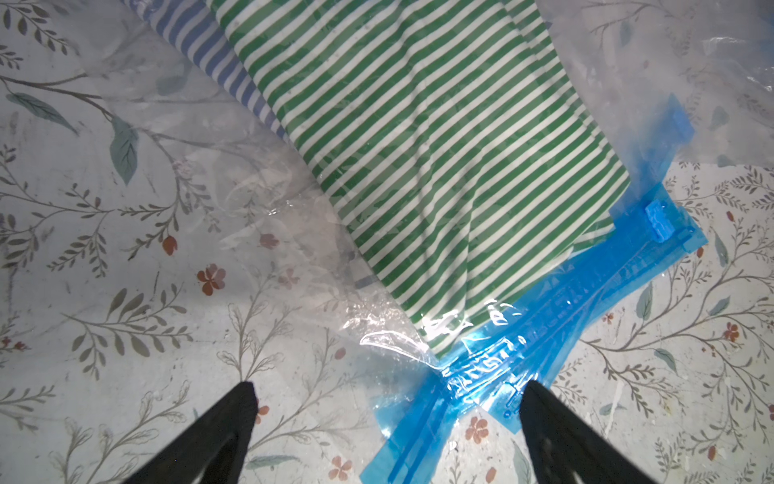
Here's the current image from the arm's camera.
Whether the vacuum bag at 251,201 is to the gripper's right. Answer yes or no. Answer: no
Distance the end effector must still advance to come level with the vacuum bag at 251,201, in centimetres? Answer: 10.6 cm
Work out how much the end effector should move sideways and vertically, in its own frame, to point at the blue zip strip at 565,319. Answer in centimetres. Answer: 12.2 cm right and 4.0 cm down
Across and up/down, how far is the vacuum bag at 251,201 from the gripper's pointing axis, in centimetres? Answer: 8.8 cm left and 3.0 cm up
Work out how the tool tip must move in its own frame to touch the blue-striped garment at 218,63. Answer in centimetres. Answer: 11.2 cm left, 10.6 cm up and 14.8 cm forward
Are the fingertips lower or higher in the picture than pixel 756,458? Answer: higher
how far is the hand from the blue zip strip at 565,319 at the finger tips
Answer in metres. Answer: 0.151 m
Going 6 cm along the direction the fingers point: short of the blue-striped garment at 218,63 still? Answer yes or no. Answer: yes
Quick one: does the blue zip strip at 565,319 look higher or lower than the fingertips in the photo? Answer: higher
